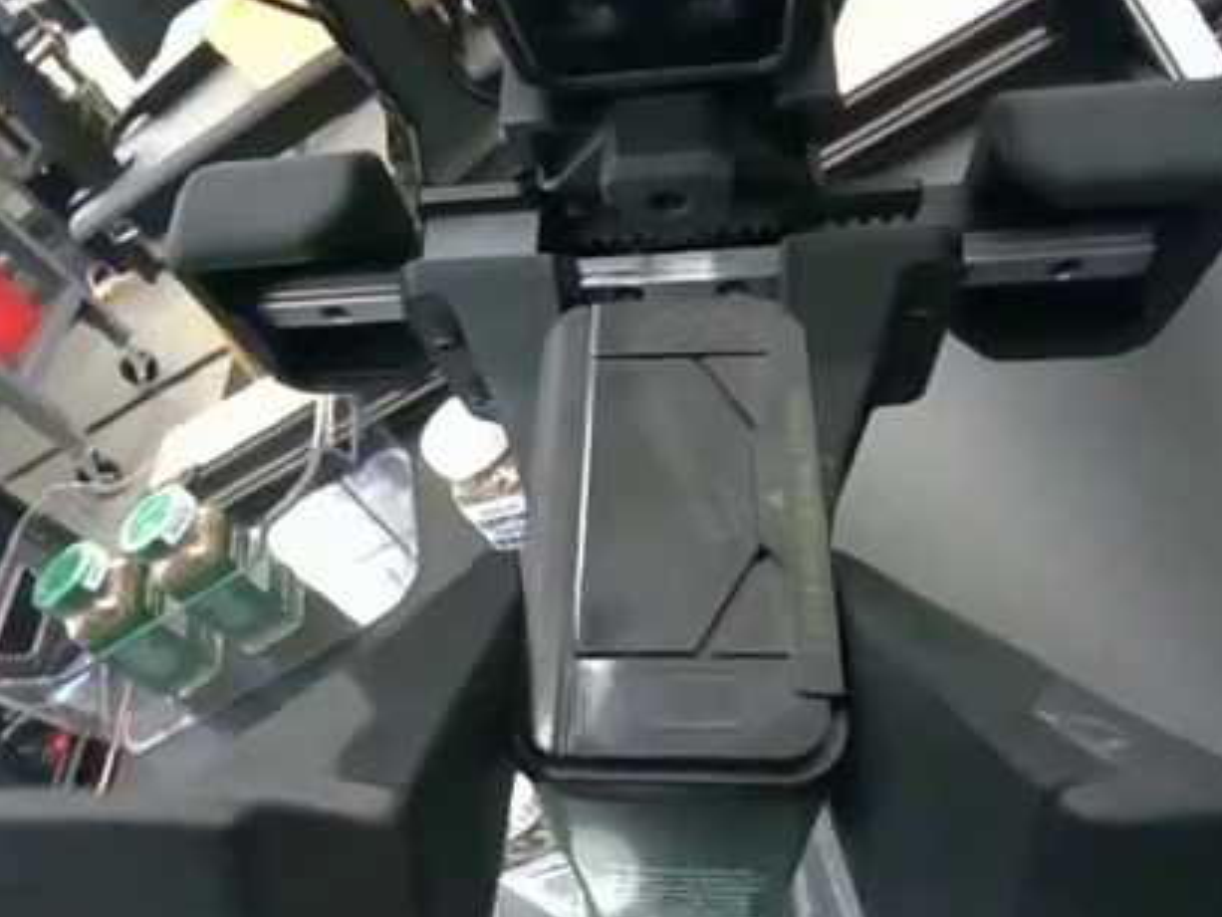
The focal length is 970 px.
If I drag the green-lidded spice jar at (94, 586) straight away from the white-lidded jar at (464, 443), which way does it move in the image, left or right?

left

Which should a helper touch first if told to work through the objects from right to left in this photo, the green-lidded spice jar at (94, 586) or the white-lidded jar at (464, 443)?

the white-lidded jar

